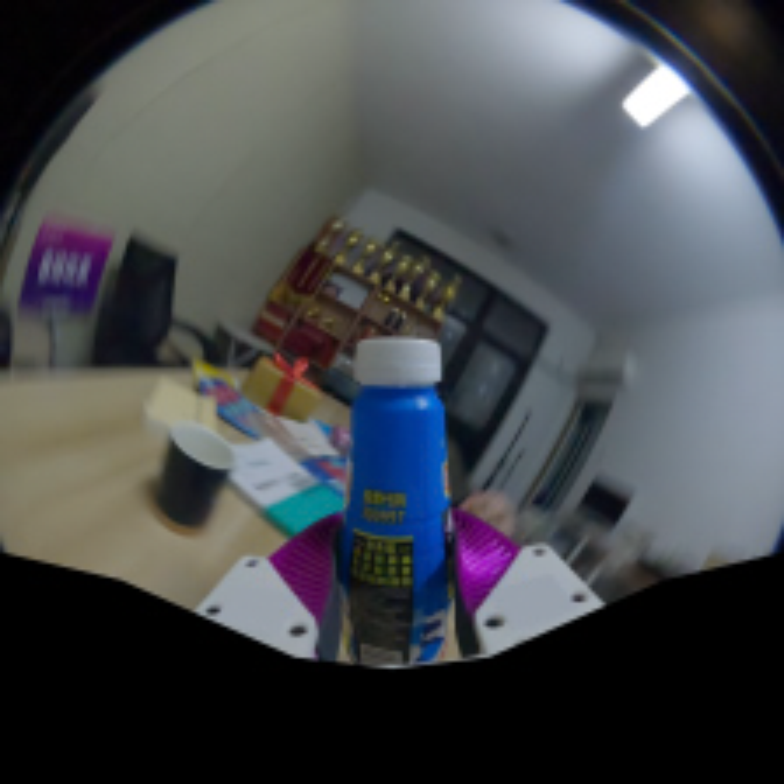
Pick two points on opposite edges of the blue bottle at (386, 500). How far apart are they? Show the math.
Actual size: about 3.4 cm
Endpoints: (349, 501), (447, 499)
Size in pixels = sqrt((447 - 349)^2 + (501 - 499)^2) = 98 px
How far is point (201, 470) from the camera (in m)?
0.241
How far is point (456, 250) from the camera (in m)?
3.469
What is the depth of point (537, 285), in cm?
355.5
